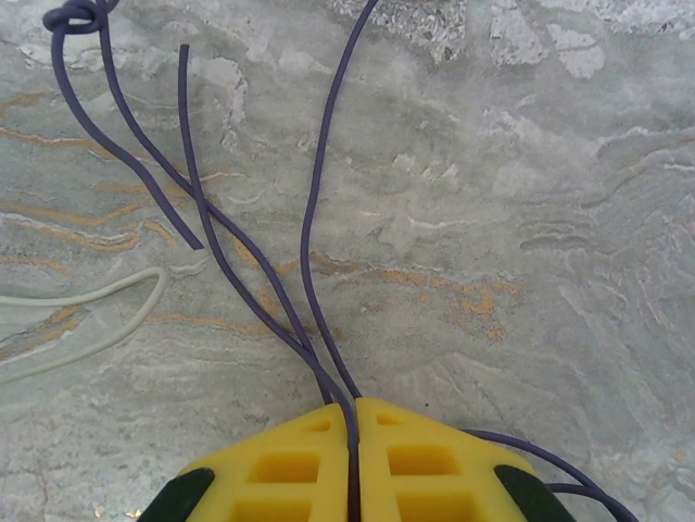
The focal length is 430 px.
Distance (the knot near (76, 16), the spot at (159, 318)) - 3 inches
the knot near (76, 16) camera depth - 4 inches
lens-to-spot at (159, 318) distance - 4 inches
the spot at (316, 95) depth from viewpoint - 4 inches
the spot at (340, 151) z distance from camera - 4 inches
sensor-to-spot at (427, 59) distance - 4 inches
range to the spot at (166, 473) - 4 inches
